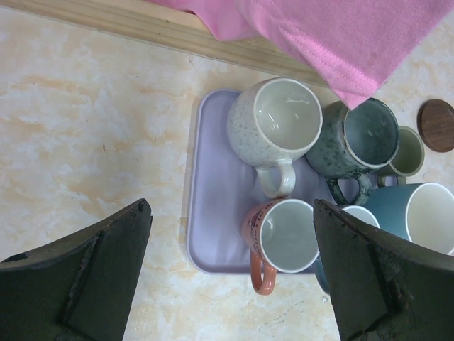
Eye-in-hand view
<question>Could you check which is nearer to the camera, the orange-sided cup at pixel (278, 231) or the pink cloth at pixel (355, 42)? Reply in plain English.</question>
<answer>It's the pink cloth.</answer>
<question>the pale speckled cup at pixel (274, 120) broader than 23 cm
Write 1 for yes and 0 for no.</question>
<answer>0</answer>
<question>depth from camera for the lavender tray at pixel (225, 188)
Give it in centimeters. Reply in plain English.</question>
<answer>Approximately 33.9 cm.</answer>
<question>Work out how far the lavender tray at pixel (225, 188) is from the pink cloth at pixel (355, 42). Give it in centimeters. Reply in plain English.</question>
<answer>Approximately 22.5 cm.</answer>
